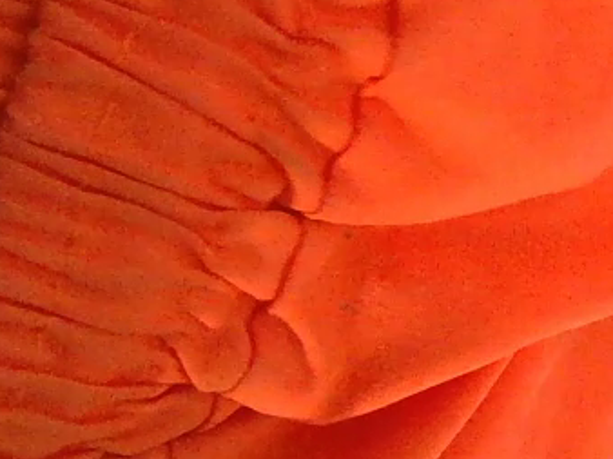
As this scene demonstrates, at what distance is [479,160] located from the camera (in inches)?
4.43

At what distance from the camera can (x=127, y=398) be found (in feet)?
0.32

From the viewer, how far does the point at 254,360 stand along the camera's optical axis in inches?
4.13

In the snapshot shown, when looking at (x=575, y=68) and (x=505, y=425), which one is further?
(x=505, y=425)

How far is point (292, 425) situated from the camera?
11.6 centimetres

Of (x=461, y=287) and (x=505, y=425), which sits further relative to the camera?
(x=505, y=425)

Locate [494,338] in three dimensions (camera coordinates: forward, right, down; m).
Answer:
(0.122, 0.033, 0.019)

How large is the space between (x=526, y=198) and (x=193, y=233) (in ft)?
0.20

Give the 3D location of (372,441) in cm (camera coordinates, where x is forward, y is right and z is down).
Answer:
(12.0, 1.1, 3.6)

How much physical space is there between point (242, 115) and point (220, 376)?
0.04 metres

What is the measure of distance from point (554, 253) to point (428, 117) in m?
0.04

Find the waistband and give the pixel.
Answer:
(133, 169)

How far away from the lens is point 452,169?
11.0 cm

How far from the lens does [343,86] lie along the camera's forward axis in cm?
9.6

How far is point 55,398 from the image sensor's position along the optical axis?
9.2 cm

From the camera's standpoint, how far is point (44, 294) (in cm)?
8.9

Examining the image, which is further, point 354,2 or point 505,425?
point 505,425
